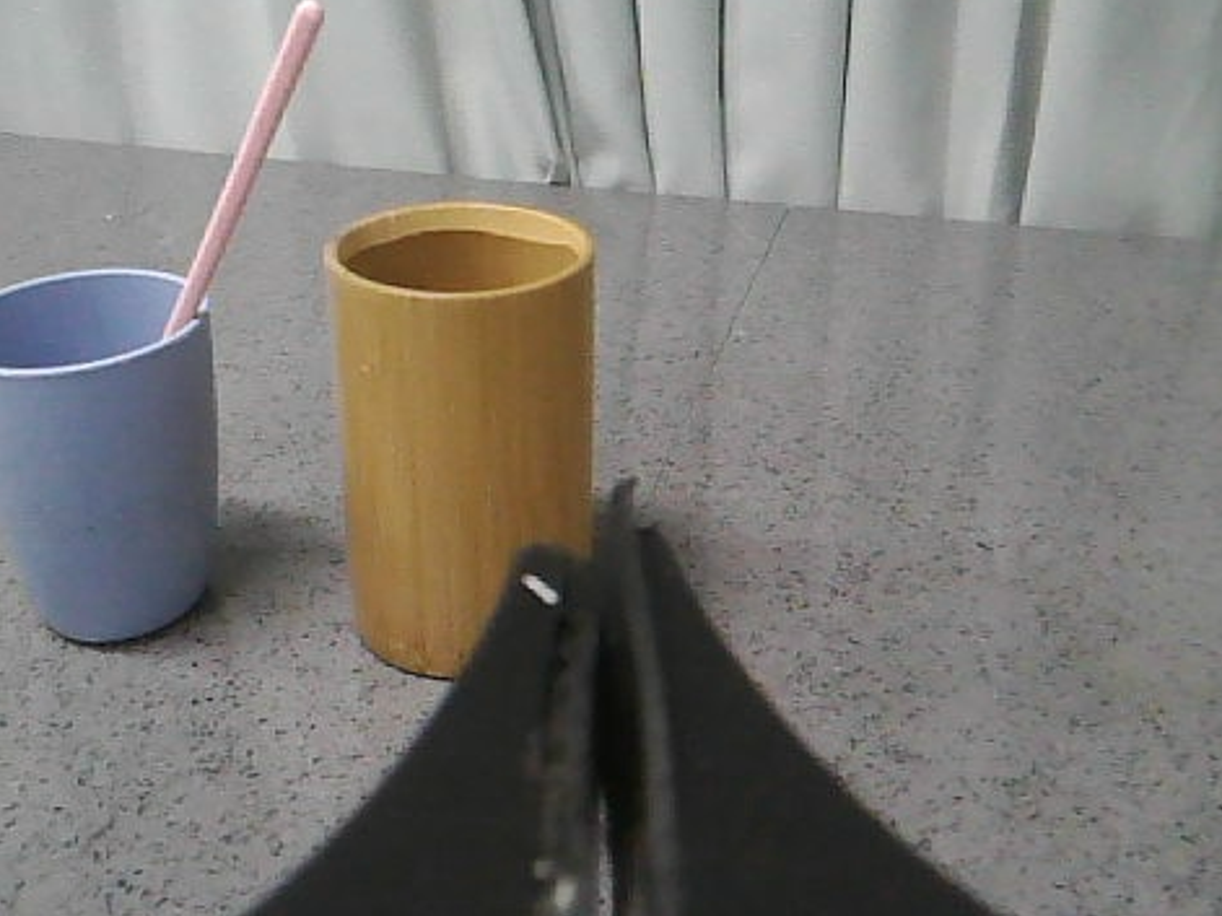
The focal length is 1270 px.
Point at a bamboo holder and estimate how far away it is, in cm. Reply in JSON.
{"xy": [465, 299], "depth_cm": 34.2}
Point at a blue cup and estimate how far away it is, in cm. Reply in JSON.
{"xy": [86, 411], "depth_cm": 37.0}
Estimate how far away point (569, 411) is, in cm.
36.6
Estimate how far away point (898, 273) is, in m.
0.706
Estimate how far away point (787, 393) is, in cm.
57.5
